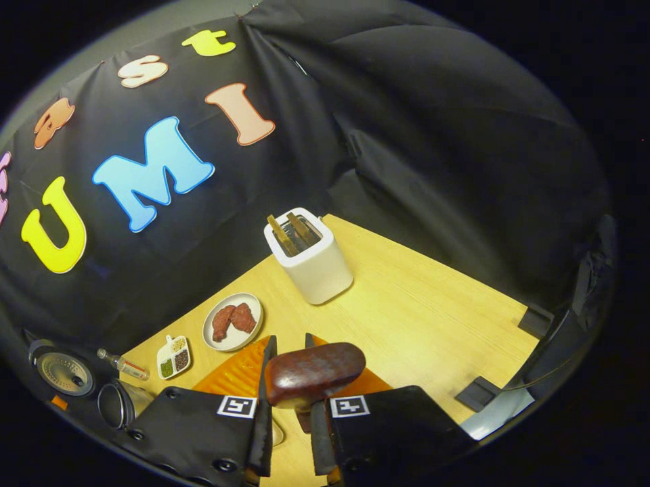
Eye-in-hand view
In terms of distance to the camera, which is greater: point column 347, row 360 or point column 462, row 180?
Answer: Point column 462, row 180
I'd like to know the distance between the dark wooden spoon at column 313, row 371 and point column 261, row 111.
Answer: 91.0 cm
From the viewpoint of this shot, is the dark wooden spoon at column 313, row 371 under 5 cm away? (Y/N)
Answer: N
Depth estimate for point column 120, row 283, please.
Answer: 50.8 cm
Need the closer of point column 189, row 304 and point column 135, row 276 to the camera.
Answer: Point column 135, row 276
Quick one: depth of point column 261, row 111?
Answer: 67.4 cm
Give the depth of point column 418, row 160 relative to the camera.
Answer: 70.6 cm
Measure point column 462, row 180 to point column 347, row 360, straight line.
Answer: 79.6 cm
